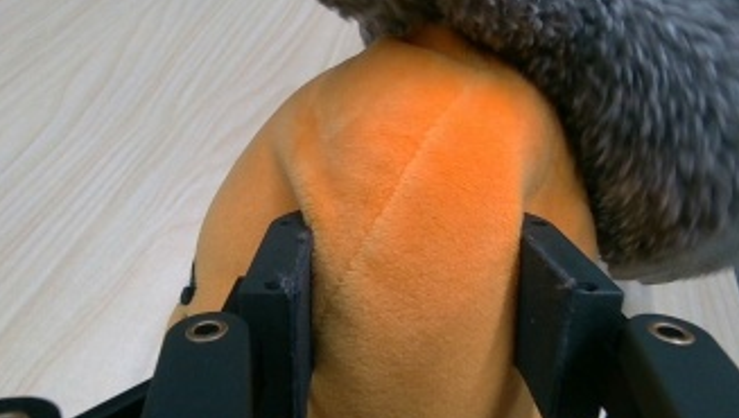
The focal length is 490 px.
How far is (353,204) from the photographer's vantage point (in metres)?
0.09

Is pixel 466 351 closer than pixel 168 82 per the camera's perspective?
Yes

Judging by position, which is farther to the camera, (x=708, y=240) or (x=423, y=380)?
(x=708, y=240)

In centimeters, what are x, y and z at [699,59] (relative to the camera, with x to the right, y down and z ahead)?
(5.8, -2.6, 8.7)

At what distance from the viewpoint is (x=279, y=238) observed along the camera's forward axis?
3.36 inches

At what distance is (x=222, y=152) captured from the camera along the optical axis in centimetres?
26.1

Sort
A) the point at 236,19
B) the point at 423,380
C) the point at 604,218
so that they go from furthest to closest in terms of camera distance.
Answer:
the point at 236,19 → the point at 604,218 → the point at 423,380

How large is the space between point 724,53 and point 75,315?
224mm

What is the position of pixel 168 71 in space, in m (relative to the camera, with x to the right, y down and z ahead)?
(-0.127, -0.087, 0.309)

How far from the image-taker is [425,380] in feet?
0.26

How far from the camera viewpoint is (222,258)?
0.11 meters

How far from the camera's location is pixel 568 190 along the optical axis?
0.10 metres

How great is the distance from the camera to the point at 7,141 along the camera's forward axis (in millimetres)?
262

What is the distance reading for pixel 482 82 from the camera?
0.09 meters

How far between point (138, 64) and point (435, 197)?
0.29 m

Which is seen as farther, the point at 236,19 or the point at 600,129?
the point at 236,19

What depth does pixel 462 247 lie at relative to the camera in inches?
3.21

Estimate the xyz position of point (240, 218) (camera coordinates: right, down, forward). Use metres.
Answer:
(-0.030, 0.002, 0.112)

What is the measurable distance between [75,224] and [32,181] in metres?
0.04

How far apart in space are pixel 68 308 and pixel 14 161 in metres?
0.10

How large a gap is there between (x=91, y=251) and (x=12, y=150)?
0.09 metres

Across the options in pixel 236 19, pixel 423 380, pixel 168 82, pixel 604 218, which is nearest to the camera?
pixel 423 380

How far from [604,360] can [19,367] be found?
202 millimetres
